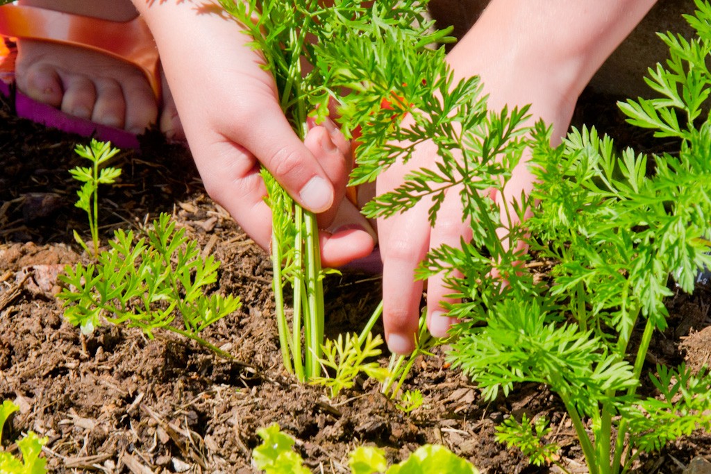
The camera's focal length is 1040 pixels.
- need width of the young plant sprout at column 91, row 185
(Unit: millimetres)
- Maybe 22 mm.
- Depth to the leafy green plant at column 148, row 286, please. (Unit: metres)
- That's 0.488 m.
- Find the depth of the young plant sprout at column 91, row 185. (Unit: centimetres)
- Roughly 54.6 cm.
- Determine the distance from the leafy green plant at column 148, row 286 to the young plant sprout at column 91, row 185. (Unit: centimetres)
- Around 8.7 cm.
